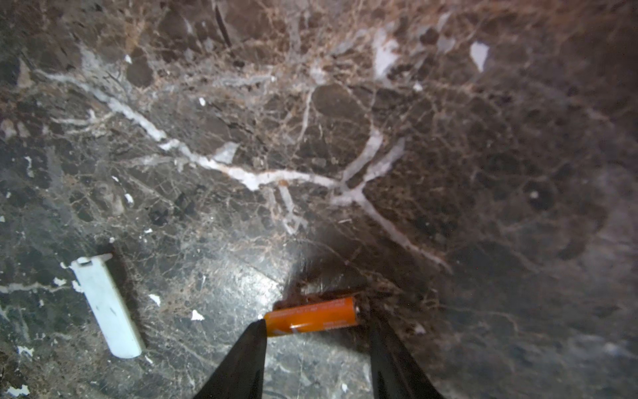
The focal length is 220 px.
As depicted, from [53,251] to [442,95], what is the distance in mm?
233

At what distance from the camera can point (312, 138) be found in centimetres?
9.2

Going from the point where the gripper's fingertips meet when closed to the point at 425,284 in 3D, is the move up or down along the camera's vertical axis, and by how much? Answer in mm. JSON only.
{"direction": "up", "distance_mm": 21}

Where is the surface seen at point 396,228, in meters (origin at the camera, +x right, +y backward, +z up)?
(0.032, -0.089, -0.008)

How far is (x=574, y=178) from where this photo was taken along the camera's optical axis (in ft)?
0.24

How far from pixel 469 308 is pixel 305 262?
6.6 centimetres

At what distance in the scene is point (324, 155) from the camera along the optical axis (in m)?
0.09

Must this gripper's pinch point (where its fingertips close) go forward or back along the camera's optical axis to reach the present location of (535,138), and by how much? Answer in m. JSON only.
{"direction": "back", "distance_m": 0.021}

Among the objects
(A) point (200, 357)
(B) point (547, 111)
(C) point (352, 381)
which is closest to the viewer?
(B) point (547, 111)

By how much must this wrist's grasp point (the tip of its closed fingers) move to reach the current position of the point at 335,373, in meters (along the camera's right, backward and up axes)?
(0.010, -0.010, -0.022)

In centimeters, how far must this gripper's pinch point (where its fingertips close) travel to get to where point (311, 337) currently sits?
1.3

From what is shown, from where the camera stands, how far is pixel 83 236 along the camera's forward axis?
0.14m

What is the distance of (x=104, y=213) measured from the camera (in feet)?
0.42

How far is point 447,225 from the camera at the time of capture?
8.4 centimetres

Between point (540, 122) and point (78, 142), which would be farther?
point (78, 142)

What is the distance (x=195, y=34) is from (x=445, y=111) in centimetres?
10.8

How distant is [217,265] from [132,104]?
0.287 feet

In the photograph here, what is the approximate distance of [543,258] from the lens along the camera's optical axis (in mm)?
78

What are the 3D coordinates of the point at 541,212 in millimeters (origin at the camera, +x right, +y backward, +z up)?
(77, -76, -2)

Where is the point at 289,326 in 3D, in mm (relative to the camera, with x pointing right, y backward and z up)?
(-11, -94, -47)

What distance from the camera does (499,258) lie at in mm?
81

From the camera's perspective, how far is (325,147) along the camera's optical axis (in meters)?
0.09

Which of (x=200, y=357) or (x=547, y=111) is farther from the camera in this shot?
(x=200, y=357)

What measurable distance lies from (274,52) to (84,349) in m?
0.21

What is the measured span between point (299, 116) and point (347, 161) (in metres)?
0.03

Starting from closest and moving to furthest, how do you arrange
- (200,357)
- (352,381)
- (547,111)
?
1. (547,111)
2. (352,381)
3. (200,357)

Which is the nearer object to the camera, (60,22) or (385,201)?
(385,201)
